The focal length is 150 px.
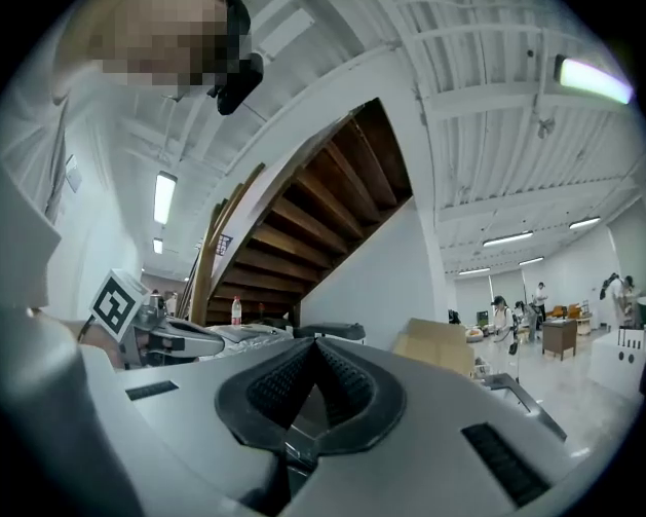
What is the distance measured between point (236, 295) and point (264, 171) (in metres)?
1.28

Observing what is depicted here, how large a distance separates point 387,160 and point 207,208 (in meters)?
2.19

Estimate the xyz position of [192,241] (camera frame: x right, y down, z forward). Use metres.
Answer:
(-2.678, -0.362, 2.620)

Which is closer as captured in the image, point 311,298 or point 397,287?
point 397,287

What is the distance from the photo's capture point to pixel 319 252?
1782 millimetres

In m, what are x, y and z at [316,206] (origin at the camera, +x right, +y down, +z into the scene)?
(-0.052, -0.443, 1.270)

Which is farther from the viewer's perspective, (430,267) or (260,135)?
(430,267)

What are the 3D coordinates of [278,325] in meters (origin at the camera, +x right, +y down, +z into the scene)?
(-0.524, 0.795, 1.722)

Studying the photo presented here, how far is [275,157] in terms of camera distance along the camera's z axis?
1.05 meters

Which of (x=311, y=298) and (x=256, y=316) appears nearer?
(x=256, y=316)

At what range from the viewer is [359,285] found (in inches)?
71.09

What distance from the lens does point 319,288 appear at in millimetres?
2082

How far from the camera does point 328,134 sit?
79.7cm

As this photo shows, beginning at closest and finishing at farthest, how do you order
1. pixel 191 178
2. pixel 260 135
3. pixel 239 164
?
pixel 260 135
pixel 239 164
pixel 191 178

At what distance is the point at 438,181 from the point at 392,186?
49.4cm

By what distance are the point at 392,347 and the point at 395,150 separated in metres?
1.93

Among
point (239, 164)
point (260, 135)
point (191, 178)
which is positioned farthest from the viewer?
point (191, 178)

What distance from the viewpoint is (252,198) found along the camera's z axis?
129.3 cm

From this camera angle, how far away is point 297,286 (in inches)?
79.40

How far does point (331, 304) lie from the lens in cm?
194.5

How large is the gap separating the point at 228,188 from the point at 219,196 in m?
0.21

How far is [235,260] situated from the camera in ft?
3.87

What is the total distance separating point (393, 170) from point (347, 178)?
0.61 metres
